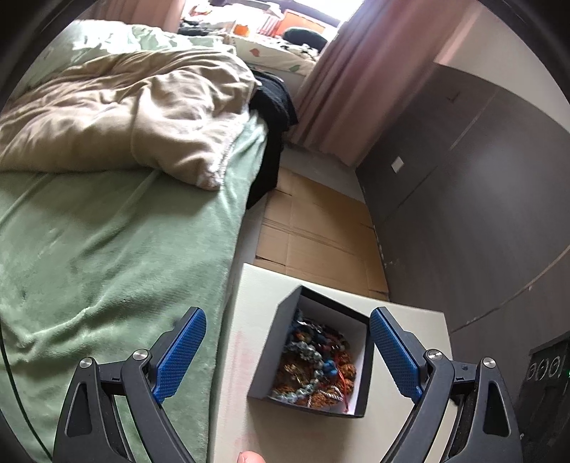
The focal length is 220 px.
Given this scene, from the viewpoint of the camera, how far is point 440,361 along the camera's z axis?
0.062 m

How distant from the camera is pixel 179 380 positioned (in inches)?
2.86

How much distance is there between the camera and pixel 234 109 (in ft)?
1.548

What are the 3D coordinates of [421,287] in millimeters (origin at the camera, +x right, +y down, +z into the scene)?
(597, 177, 827)

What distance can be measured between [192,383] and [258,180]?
83.3 cm

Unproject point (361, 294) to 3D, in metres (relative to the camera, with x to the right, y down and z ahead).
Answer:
(0.339, 0.212, 0.945)

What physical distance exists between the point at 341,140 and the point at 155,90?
1400 millimetres

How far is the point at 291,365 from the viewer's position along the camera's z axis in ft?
0.650

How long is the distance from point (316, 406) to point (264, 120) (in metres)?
0.708

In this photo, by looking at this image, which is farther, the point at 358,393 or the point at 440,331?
the point at 440,331

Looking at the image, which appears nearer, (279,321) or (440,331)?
(279,321)

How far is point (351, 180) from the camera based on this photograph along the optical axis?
61.62 inches

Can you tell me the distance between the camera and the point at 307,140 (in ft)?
4.708

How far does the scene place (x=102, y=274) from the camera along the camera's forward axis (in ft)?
0.592

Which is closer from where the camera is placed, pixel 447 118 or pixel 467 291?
pixel 467 291

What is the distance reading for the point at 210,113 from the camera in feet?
1.343

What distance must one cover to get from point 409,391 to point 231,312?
0.211 metres

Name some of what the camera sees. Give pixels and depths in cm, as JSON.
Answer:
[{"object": "black jewelry box", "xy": [314, 359], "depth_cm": 20.0}, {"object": "white table", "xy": [249, 292], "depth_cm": 25.4}, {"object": "green-covered bed", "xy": [107, 249], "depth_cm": 19.7}]
